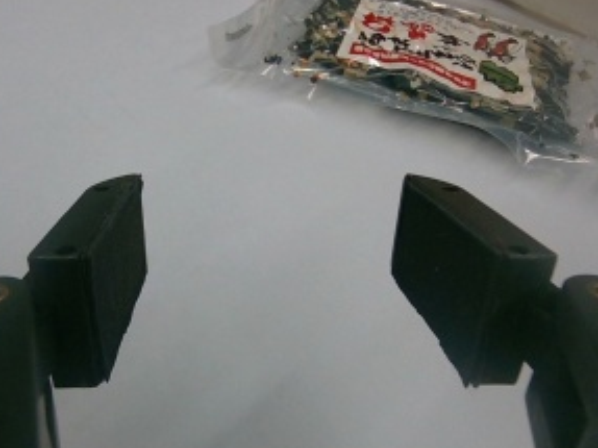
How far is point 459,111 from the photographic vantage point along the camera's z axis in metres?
0.265

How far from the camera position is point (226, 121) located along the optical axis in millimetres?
244

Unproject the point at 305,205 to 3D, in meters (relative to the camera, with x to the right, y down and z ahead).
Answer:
(0.002, -0.009, 0.216)

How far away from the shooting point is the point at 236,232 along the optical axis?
7.74 inches

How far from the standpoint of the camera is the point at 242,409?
14.8 cm

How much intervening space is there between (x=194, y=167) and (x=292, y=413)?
4.83 inches

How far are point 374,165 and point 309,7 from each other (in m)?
0.143

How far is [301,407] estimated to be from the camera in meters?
0.153

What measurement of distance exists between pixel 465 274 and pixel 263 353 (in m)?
0.095

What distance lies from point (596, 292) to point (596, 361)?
0.67 inches

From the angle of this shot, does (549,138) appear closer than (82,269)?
No

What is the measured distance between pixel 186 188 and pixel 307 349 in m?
0.092

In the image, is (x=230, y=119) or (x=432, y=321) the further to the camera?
(x=230, y=119)

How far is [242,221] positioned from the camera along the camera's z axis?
20.1 centimetres

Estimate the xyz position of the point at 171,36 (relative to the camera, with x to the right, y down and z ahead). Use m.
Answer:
(-0.084, -0.123, 0.290)

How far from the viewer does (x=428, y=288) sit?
0.328 ft

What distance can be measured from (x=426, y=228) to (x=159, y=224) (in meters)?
0.126

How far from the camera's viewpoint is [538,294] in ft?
0.266

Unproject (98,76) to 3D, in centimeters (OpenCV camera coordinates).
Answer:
(-11.5, -8.5, 24.9)

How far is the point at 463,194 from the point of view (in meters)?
0.102

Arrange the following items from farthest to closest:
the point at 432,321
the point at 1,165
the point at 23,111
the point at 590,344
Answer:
1. the point at 23,111
2. the point at 1,165
3. the point at 432,321
4. the point at 590,344

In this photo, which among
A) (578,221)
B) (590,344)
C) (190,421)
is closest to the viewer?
(590,344)

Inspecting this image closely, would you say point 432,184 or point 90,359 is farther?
point 432,184
